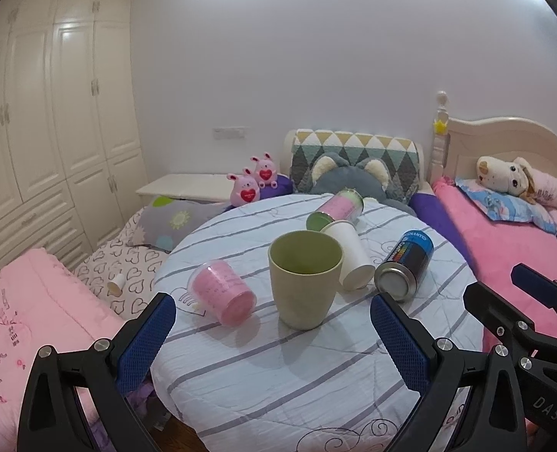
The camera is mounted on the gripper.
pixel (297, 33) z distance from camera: 95.7cm.
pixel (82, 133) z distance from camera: 114.9cm.
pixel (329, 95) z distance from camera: 110.1cm.
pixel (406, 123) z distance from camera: 102.7cm.
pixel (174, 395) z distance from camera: 18.9cm.
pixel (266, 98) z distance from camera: 122.0cm.
